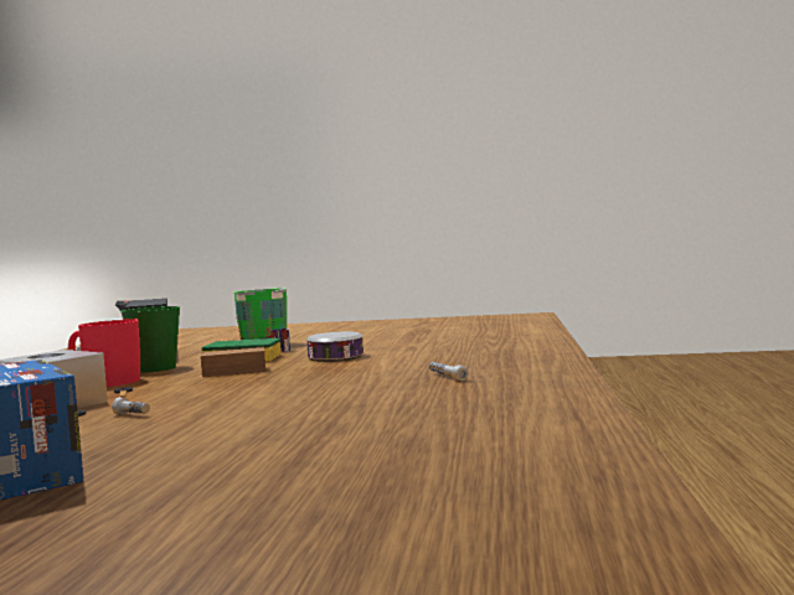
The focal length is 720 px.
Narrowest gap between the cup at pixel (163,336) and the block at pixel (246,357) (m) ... 0.076m
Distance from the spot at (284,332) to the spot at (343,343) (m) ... 0.173m
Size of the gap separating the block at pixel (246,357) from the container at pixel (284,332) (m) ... 0.150m
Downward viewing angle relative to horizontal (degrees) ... 4°
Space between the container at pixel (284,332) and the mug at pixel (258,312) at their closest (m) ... 0.030m
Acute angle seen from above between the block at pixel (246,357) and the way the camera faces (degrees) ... 78°
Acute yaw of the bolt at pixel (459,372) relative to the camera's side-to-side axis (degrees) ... 65°
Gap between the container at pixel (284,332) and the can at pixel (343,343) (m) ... 0.090m
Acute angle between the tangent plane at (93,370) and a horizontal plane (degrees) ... 90°
